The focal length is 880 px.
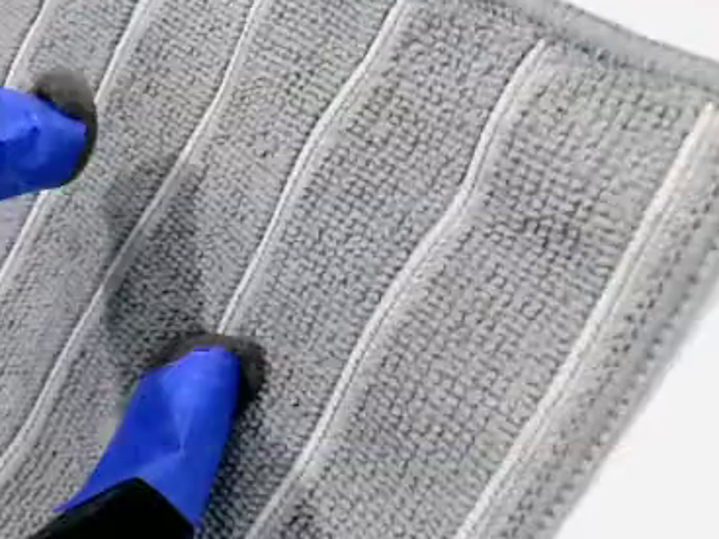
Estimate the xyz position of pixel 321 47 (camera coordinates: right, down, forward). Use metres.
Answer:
(-0.006, -0.034, 0.136)

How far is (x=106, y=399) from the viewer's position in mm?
137

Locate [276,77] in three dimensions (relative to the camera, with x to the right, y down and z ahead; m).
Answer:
(-0.013, -0.030, 0.135)

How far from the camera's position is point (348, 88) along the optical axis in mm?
132

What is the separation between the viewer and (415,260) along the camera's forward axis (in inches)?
4.74

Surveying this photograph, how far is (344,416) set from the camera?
0.406 ft

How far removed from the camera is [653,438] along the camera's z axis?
0.112 meters

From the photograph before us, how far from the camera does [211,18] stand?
0.142m

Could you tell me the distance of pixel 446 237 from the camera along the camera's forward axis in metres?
0.119

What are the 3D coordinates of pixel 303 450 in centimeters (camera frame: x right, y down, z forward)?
(-0.8, 2.6, 12.6)

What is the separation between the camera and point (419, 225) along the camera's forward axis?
121mm

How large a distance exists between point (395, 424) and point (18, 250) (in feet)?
0.232

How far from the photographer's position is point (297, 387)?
0.124 metres

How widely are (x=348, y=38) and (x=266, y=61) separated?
0.53 inches
